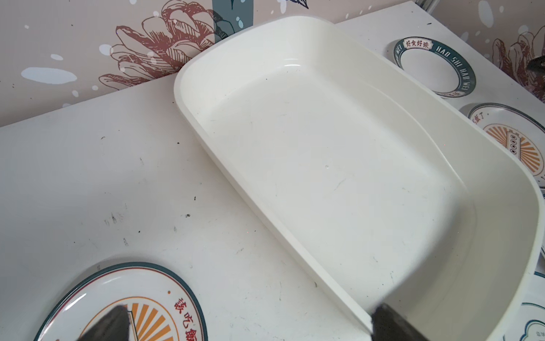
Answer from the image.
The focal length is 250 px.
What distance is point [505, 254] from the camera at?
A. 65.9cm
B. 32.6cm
B
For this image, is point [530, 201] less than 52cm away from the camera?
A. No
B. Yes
B
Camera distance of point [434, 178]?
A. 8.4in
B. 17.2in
B
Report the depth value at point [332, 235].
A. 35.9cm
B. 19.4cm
A
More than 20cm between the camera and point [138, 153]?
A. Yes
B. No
A
